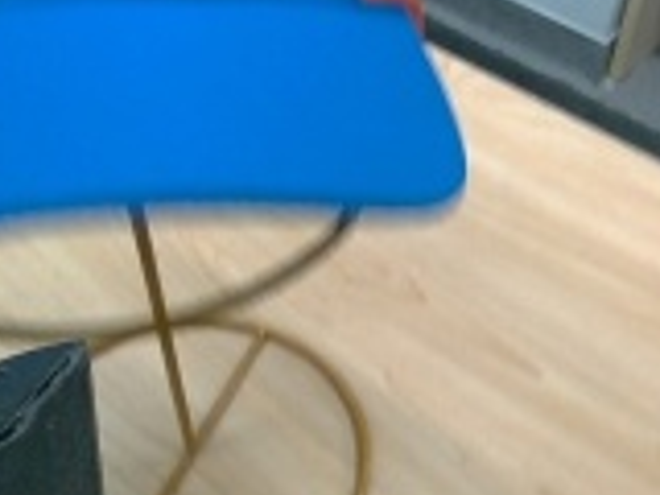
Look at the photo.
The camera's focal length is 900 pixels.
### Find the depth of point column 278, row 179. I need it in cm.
16.2cm

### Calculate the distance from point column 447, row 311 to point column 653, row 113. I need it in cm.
125.5cm

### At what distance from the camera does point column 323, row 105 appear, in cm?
17.8cm

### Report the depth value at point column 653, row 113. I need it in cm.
156.7cm

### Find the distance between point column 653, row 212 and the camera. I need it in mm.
508mm

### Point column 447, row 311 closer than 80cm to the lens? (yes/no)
yes

